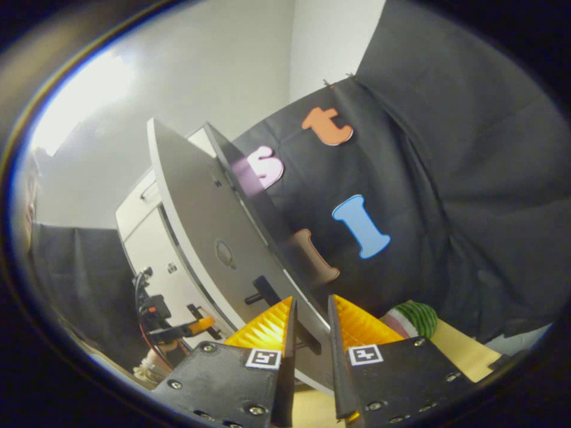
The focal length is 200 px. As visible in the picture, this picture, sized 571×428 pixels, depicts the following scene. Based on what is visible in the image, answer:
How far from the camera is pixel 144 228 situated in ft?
1.334

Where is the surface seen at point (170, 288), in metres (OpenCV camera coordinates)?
(-0.283, 0.195, 0.369)

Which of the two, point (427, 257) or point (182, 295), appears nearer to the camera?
point (182, 295)

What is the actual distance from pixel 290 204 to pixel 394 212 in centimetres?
40.3

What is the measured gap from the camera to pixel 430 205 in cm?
60.0

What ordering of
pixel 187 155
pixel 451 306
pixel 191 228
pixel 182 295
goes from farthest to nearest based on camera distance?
pixel 451 306 > pixel 182 295 > pixel 187 155 > pixel 191 228

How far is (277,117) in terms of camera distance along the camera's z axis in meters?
0.863

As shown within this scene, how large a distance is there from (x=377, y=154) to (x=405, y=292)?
0.649 metres

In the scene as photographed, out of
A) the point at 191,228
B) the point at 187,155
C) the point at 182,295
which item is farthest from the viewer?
the point at 182,295

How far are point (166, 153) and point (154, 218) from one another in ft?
0.922

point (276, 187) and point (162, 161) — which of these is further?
point (276, 187)

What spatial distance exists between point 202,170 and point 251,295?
0.236 m

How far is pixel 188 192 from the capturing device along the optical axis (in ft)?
0.701

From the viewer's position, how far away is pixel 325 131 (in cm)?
77.4

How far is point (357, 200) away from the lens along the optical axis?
0.683 metres

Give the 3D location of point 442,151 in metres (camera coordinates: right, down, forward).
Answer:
(0.591, -0.283, 0.519)

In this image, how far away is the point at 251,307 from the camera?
0.563 ft

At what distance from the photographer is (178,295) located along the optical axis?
1.189 feet

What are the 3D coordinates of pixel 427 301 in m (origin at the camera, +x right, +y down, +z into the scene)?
(0.596, 0.426, 0.572)

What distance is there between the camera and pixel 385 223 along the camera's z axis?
64.5 cm

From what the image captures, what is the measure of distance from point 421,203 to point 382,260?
0.988 feet

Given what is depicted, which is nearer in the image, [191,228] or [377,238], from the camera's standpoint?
[191,228]

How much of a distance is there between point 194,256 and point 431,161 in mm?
841
